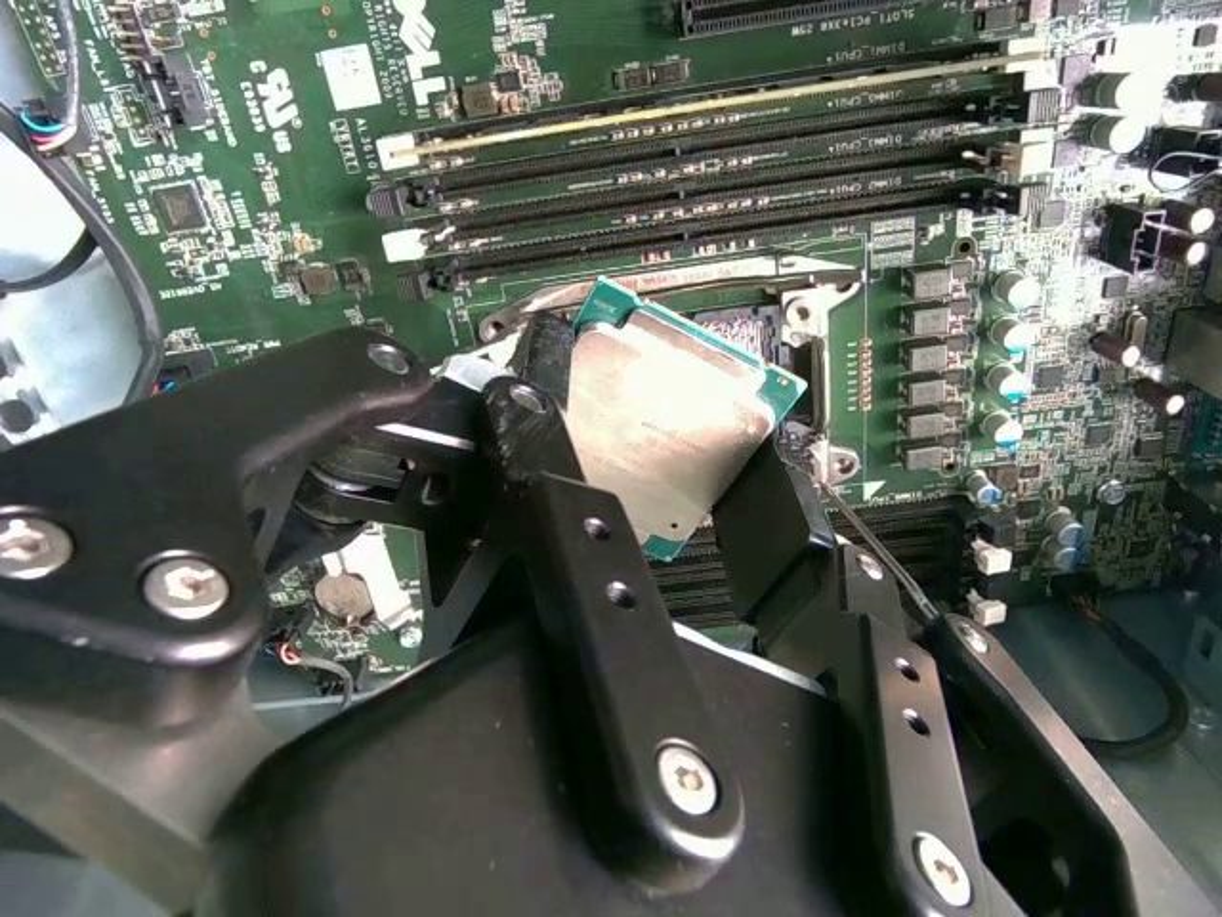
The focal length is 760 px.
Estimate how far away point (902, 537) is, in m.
0.238
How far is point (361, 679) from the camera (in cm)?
26.6
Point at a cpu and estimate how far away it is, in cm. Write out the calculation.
Location: (671, 411)
Opposite edges: (573, 349), (736, 475)
Size in pixels = sqrt((736 - 573)^2 + (475 - 349)^2) = 206 px
Actual size ≈ 3.9 cm
Depth = focal length * actual size / size in pixels = 760 * 3.9 / 206 = 14.4 cm
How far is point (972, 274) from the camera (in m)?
0.199
